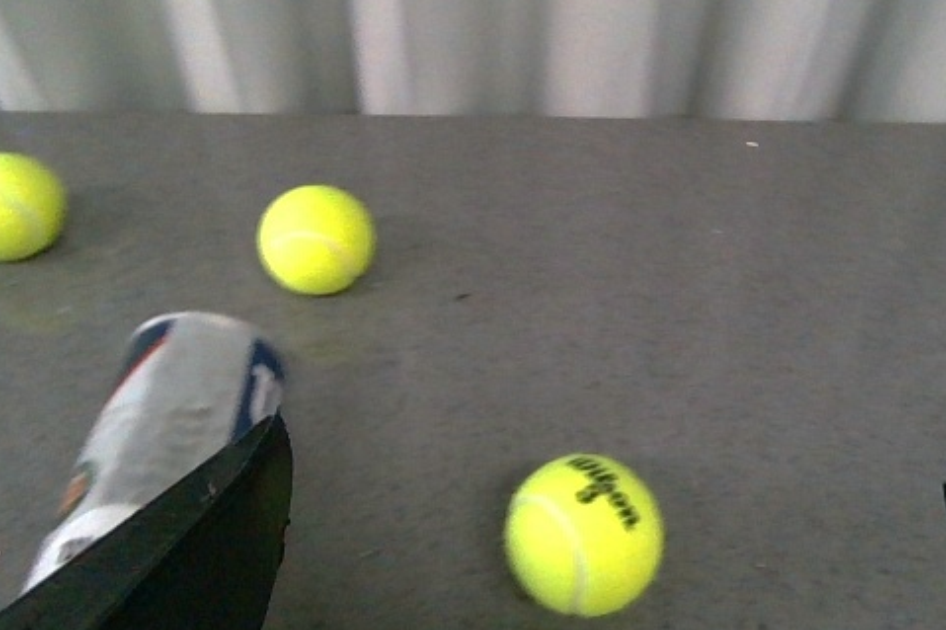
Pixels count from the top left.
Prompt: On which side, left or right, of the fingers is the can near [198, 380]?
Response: left

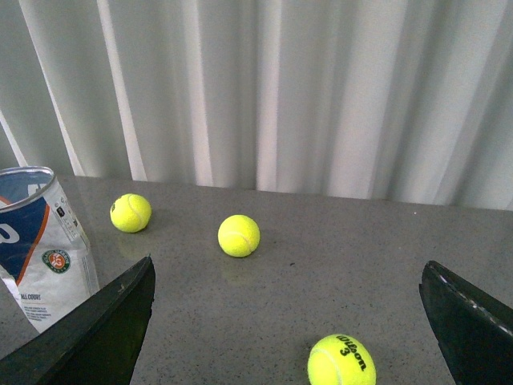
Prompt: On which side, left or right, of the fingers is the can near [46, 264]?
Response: left

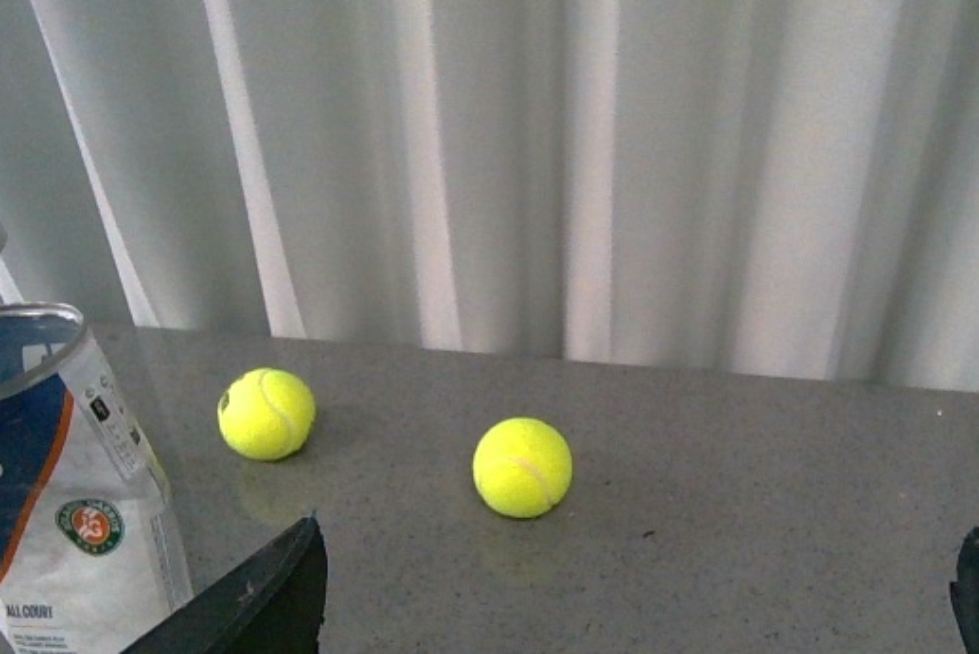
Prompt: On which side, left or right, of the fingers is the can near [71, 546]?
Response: left

